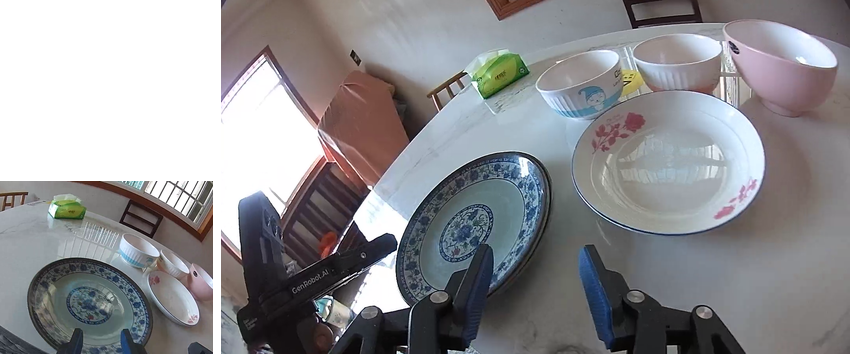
* **farther of the marble table at 0,254 and the blue plate at 90,306:** The marble table
* **farther of the green tissue pack at 67,210 and the spot at 10,239:** The green tissue pack at 67,210
* **farther of the spot at 37,347 and the spot at 43,289:** The spot at 43,289
* **farther of the spot at 167,189 and the spot at 96,238:** The spot at 167,189
* **farther of the spot at 159,344 and the spot at 136,249:** The spot at 136,249
